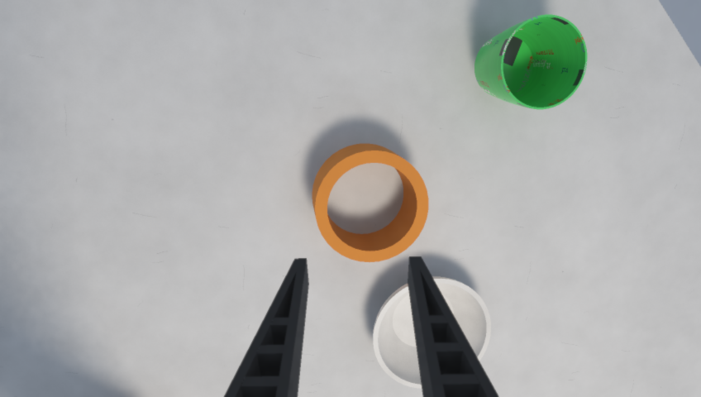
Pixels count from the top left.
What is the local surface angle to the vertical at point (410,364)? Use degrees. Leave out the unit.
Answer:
37
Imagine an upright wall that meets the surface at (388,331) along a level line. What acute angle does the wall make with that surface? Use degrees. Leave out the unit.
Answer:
45
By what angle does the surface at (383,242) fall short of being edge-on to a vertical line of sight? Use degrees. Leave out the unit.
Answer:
0
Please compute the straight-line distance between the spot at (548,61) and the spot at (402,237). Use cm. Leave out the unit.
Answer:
19.7
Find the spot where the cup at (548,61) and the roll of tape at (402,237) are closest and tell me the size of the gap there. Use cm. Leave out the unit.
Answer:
9.0
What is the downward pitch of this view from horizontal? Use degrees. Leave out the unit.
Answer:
75
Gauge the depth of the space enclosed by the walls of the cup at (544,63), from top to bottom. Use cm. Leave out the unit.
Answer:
6.7
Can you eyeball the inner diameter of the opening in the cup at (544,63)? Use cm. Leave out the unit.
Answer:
6.6
